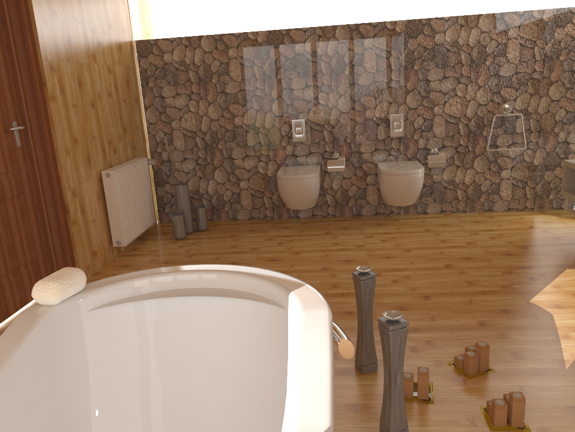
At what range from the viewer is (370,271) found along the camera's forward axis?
2128 mm

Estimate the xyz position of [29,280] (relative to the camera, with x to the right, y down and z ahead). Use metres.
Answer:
(-1.64, 0.41, 3.16)

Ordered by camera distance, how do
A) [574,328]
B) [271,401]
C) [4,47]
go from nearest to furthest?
[271,401]
[574,328]
[4,47]

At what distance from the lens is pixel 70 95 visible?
11.2ft

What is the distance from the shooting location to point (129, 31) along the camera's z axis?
175 inches

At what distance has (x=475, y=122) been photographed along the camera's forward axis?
437 cm

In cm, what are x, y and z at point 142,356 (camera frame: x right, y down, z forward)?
(-47, 45, 160)

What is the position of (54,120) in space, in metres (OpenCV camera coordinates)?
(-1.51, -0.62, 3.22)

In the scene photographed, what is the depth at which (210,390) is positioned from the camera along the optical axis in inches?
63.9

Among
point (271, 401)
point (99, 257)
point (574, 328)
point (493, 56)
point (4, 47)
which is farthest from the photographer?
point (493, 56)

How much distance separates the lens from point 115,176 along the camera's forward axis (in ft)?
12.4

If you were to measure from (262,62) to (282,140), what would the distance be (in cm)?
71

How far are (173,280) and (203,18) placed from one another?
3401mm

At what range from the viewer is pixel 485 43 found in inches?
165

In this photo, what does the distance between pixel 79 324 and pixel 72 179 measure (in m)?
2.20

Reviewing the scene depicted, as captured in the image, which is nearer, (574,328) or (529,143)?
(574,328)

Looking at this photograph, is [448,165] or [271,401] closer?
[271,401]

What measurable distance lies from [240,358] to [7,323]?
79.1 inches

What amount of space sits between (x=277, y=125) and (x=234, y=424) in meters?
3.32

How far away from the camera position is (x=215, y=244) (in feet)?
13.6

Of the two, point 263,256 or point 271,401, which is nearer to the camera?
point 271,401

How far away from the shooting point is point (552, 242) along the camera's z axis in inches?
145

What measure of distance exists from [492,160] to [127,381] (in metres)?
3.83
